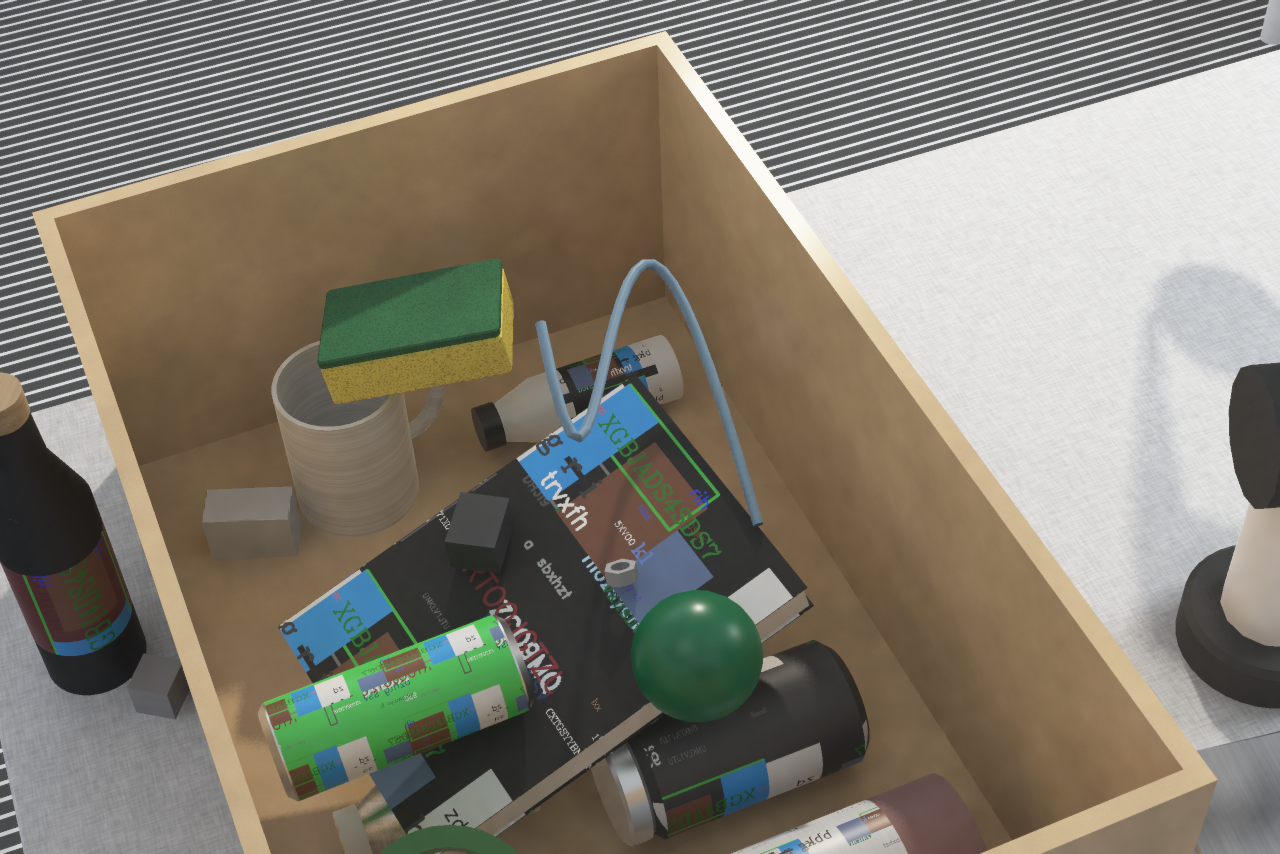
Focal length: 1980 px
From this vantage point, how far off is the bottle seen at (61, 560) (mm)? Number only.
1091
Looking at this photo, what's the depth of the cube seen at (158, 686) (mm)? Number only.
1152
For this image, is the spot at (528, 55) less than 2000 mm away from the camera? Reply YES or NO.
NO
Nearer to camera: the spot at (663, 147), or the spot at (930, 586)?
spot at (930, 586)
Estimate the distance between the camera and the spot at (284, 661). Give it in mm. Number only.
1188
